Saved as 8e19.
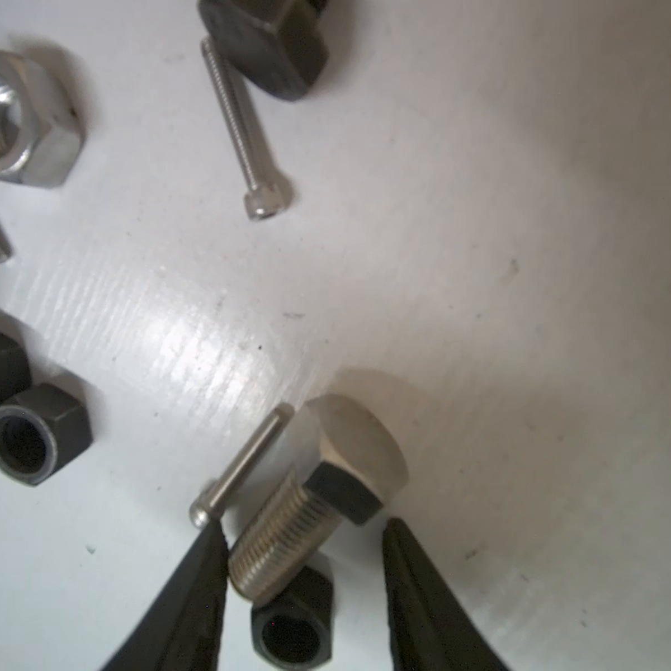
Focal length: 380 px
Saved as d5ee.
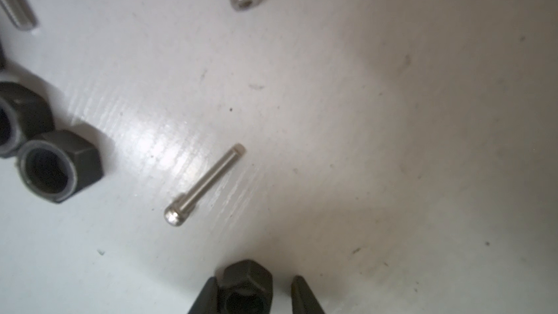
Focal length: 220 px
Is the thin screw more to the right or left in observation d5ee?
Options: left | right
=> left
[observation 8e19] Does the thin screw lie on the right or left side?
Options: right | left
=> left
